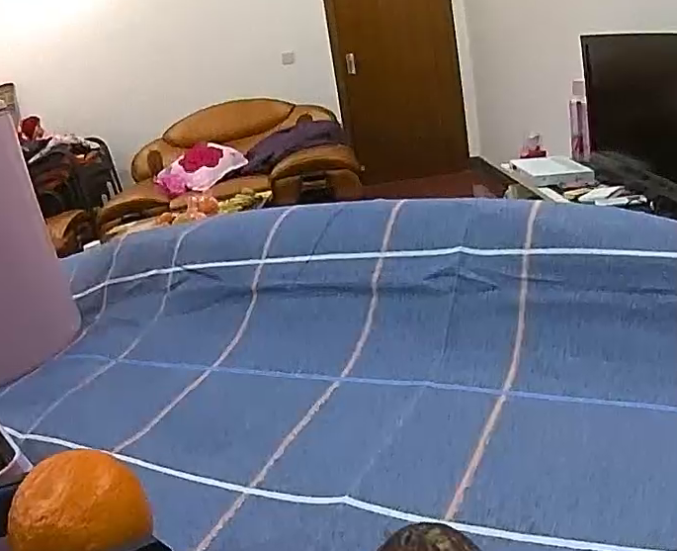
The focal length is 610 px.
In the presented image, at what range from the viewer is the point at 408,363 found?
1.041ft

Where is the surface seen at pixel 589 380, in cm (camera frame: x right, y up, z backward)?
(12.0, -4.7, -27.1)

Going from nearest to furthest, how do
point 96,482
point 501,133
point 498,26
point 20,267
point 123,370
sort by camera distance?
1. point 96,482
2. point 123,370
3. point 20,267
4. point 498,26
5. point 501,133

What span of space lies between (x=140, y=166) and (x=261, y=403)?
383.9 cm

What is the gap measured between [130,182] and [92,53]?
1.05 meters

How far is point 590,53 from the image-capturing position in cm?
186.2

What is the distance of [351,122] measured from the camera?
4340 millimetres

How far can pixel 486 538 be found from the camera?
0.634 feet

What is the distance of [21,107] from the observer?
409.4 cm

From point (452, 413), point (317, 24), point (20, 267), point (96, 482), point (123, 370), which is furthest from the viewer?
point (317, 24)

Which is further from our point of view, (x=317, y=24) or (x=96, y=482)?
(x=317, y=24)

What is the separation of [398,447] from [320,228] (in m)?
0.19

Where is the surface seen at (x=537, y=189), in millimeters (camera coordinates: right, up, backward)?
(665, 314, -2000)

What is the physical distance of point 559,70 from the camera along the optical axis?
259.9 centimetres

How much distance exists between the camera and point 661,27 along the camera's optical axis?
164.6 cm

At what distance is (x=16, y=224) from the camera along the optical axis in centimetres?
43.8

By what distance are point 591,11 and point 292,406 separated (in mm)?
2392

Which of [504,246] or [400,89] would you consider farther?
[400,89]

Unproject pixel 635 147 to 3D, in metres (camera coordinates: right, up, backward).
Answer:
(0.890, 0.435, -1.697)

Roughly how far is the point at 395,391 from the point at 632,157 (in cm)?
173.4

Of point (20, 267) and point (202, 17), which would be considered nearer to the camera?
point (20, 267)

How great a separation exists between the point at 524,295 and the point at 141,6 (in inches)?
175.09

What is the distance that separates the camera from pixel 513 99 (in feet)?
11.21
